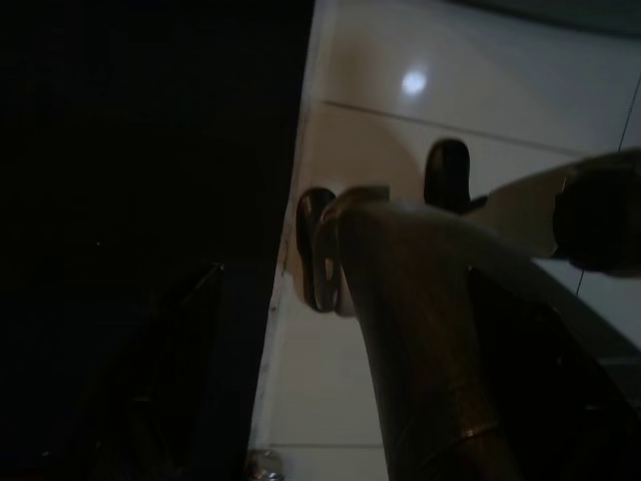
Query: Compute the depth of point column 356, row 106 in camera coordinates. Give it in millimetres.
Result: 587 mm
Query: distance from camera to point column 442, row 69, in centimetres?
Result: 59 cm
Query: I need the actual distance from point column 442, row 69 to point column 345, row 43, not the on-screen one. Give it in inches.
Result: 6 in
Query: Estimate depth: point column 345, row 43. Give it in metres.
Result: 0.57 m
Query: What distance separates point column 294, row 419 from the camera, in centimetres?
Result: 68 cm
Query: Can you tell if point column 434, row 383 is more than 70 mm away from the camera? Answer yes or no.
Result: Yes
